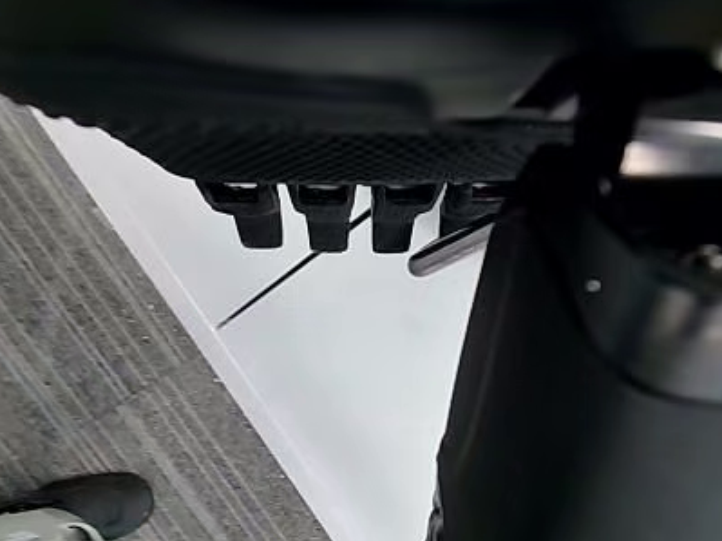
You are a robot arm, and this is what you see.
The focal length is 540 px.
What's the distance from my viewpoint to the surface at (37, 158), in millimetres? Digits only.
598
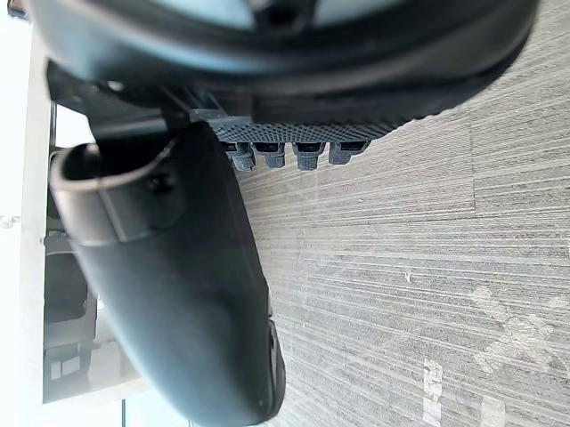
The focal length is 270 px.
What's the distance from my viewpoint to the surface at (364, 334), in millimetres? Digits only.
754
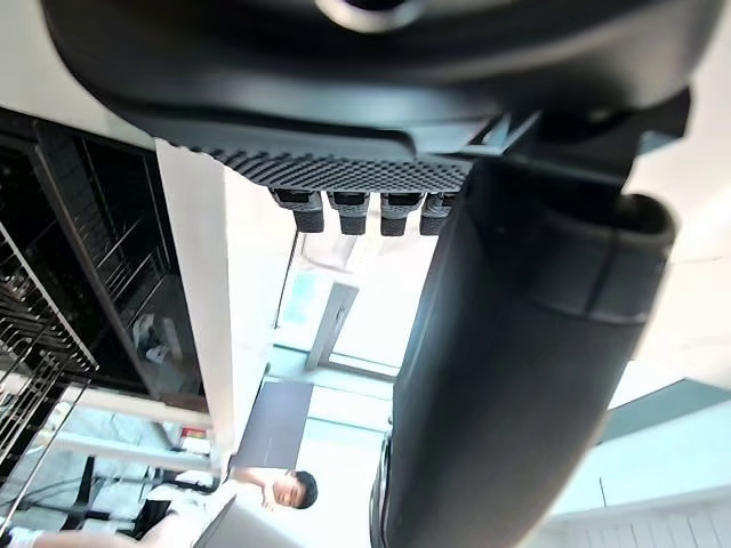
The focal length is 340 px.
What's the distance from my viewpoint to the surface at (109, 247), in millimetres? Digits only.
331
